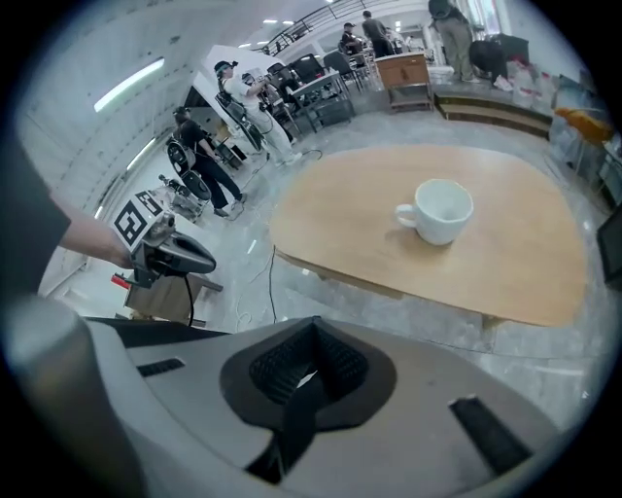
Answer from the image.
[request] Which is farther away in this picture, pixel (301,121) or pixel (237,145)?
[reply] Pixel (237,145).
[request] how far away is pixel (247,321) from the camera in this shot
(in feet)
[reply] 3.3 ft.
[request] How much is the distance from pixel (373,140) to pixel (203,294)? (in feet)
[reply] 8.9 ft.
[request] By what amount is pixel (373,140) deeper than pixel (288,246)? (in feet)
[reply] 2.9 ft.
[request] how far away is pixel (307,259) from the camera in this shot
(in feet)
[reply] 1.3 ft.
[request] In three-dimensional space, how far apart are pixel (301,121) and pixel (307,259)? (in feet)
[reply] 10.8 ft.
[request] Less than 2 ft between the lens and pixel (203,294)?
[reply] No.
[request] Between pixel (288,246) and pixel (247,321), how far is it? (in feet)
[reply] 3.0 ft.
